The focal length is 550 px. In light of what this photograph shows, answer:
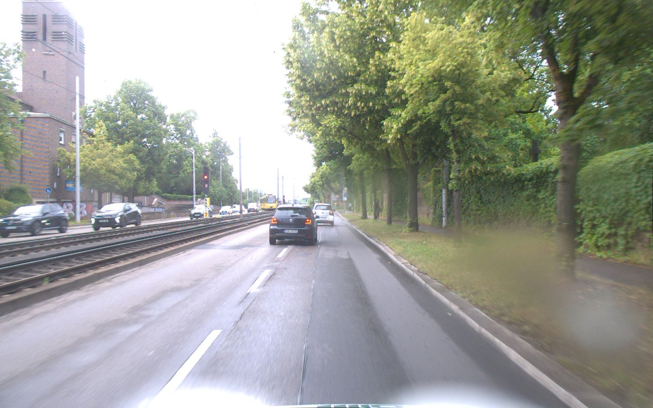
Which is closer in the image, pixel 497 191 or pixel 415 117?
pixel 415 117

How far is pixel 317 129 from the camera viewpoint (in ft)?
95.9

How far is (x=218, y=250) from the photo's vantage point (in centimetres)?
1722

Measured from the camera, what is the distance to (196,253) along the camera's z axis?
16.3m

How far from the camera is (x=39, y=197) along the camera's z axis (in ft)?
171

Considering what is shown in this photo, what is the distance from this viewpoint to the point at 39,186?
52075 millimetres

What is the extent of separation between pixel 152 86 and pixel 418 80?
180 feet

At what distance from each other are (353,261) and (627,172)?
23.1 feet

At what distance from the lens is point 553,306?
697cm

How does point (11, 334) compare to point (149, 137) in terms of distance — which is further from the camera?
point (149, 137)

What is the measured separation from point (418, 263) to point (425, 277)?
198 cm

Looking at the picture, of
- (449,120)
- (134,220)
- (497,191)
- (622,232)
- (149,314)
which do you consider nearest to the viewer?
(149,314)

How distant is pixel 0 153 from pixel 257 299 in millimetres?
39358

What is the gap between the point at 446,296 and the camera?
8750 millimetres

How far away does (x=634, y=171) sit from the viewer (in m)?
12.9

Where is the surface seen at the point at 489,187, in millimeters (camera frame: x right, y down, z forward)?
(6650, -515, 23225)

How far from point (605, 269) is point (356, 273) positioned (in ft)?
17.0

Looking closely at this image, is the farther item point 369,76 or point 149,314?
point 369,76

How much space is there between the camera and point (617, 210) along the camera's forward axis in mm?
13789

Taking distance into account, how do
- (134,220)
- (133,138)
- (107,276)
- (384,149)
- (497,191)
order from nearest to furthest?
(107,276) < (497,191) < (384,149) < (134,220) < (133,138)

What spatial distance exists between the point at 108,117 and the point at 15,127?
1985 centimetres

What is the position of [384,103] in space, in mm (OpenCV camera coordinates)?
(1945, -3450, 20391)

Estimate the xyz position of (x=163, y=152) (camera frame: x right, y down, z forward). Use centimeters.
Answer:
(-2019, -549, 6563)
